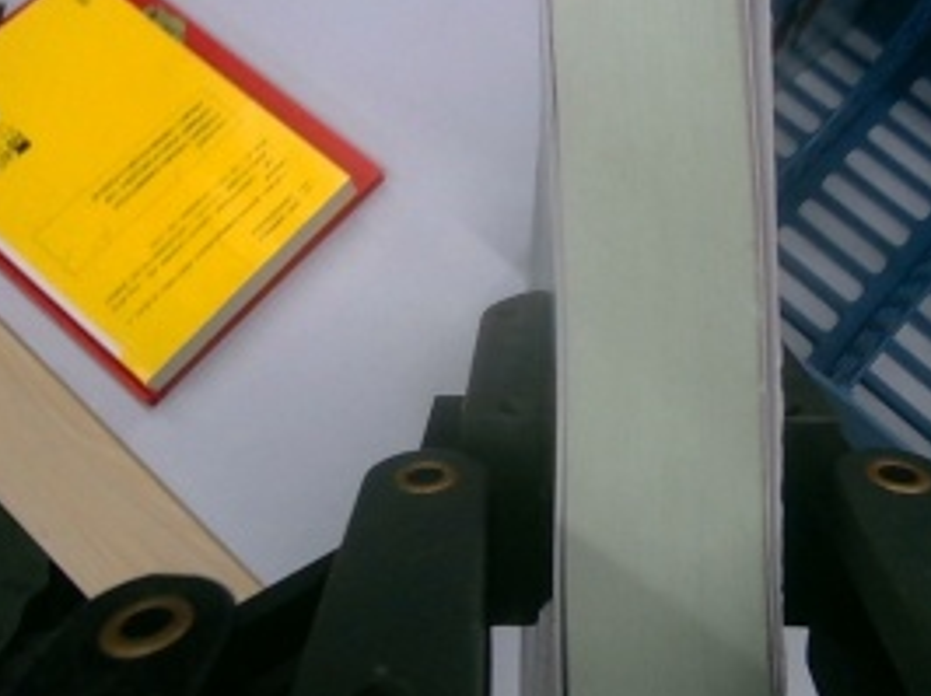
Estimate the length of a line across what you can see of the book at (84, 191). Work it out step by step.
Actual size ~ 17.1 cm
Edge pixels: (10, 271), (221, 47)
Size in pixels = sqrt((221 - 10)**2 + (271 - 47)**2) = 308 px
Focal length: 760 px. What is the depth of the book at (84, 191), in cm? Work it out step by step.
Depth = focal length * actual size / size in pixels = 760 * 17.1 / 308 = 42.2 cm
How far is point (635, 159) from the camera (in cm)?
7.5
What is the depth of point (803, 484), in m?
0.078
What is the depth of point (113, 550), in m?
0.383
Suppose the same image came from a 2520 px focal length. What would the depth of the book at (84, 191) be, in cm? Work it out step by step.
Depth = focal length * actual size / size in pixels = 2520 * 17.1 / 308 = 139.9 cm
